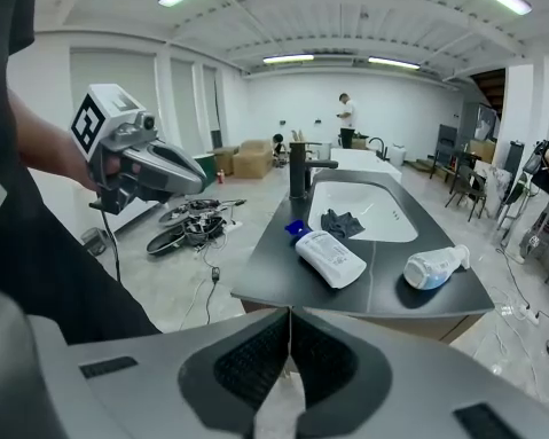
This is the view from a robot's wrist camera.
[INFO] point <378, 229> z-depth (feet): 2
[INFO] point <283, 177> camera distance (feet): 11
[INFO] viewer distance to point <417, 115> (feet): 11
[INFO] point <260, 156> distance to camera (feet): 10
[INFO] depth of point <197, 85> (feet): 11
[INFO] 3D distance between point <197, 85> and point <267, 291> (feet): 15
[INFO] distance from point <417, 115> to point <445, 155> (feet): 5
[INFO] farther item, point <445, 155> vs point <267, 291>: point <445, 155>
